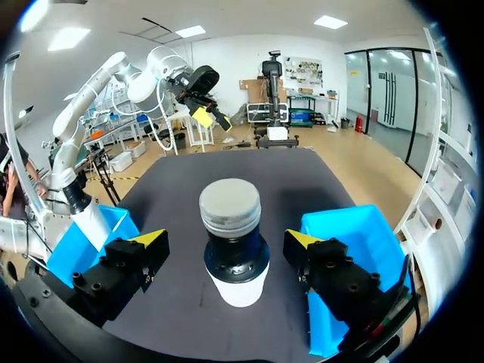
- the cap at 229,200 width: 3.8 centimeters
